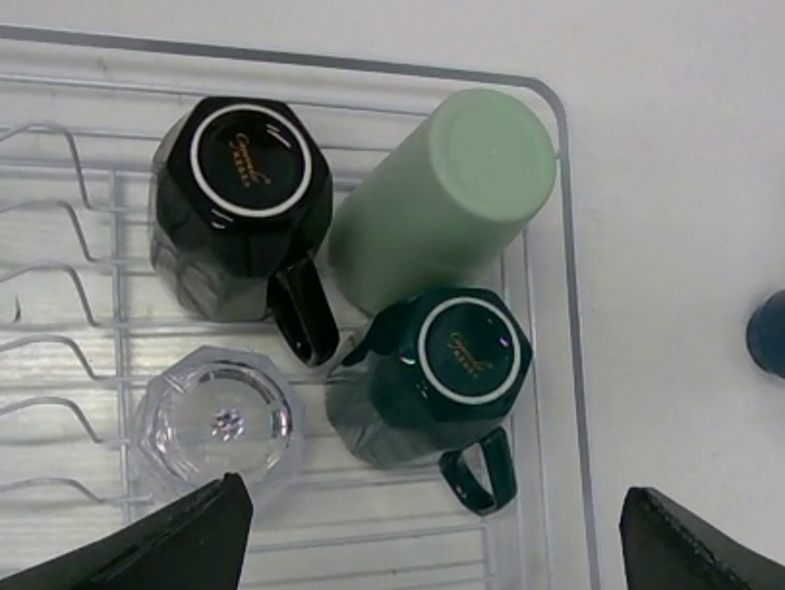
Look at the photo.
Give me the width of the mint green tumbler, please. Reply in plain English. To grasp the mint green tumbler, the gripper must open about 0.068 m.
Give the 3D distance separating the black mug located at (240, 202) and the dark green mug located at (428, 370). Reply in plain English. The Euclidean distance from the black mug located at (240, 202) to the dark green mug located at (428, 370) measures 0.101 m.
How far into the scene is the dark green mug located at (428, 370), counting from the camera? Reply in plain English. The depth of the dark green mug located at (428, 370) is 0.317 m.
